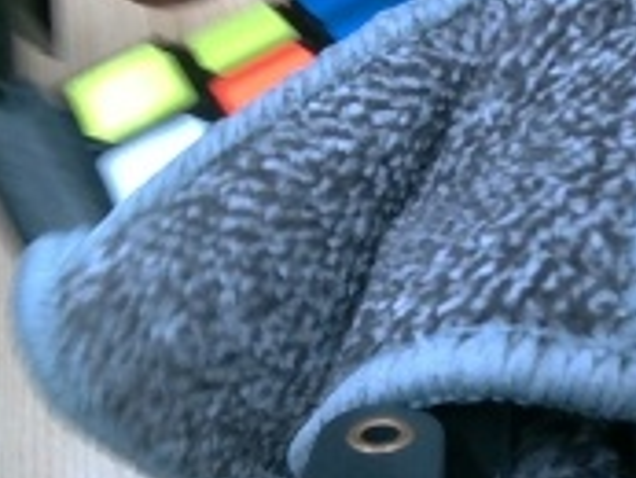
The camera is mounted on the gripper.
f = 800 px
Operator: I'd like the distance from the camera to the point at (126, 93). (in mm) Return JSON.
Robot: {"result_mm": 124}
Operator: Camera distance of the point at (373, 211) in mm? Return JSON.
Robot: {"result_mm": 86}
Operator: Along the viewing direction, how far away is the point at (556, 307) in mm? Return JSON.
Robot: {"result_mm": 70}
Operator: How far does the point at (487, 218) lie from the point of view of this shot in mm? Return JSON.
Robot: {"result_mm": 78}
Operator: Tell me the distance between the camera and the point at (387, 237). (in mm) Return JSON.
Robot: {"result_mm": 87}
